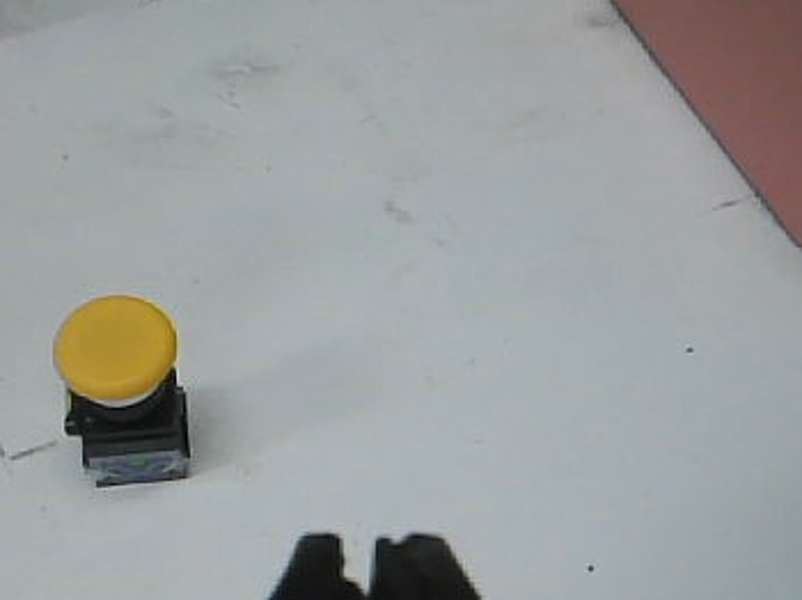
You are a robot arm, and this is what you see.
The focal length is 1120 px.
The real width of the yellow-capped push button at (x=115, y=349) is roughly 1.5 inches.
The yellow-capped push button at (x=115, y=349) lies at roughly 13.7 inches from the camera.
